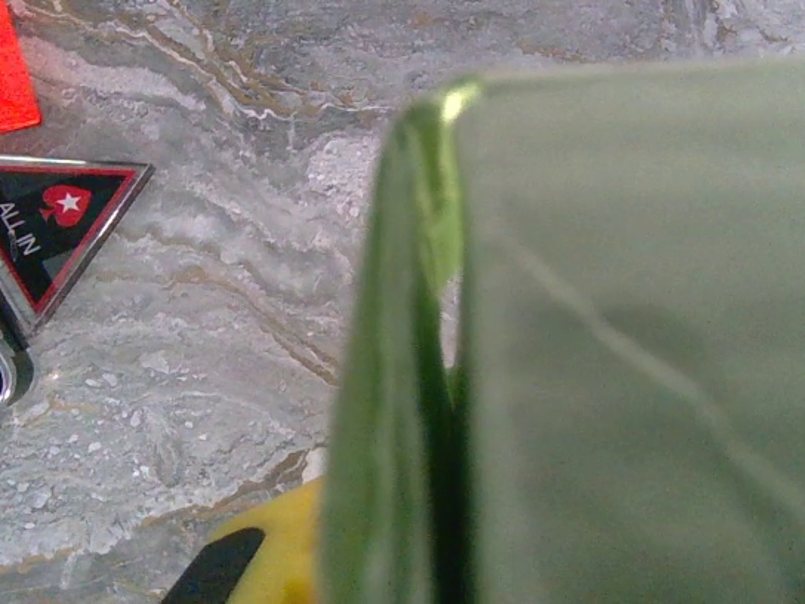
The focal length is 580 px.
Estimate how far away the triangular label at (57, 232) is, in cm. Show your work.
True size ≈ 5.2 cm
Opposite edges: (53, 310), (62, 161)
Apparent size = √((62 − 53)² + (310 − 161)²) = 149 px
Depth = focal length × true size ÷ apparent size = 580 × 5.2 ÷ 149 = 20.2 cm
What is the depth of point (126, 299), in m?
0.212
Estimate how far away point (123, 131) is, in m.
0.216
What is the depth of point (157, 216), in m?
0.217
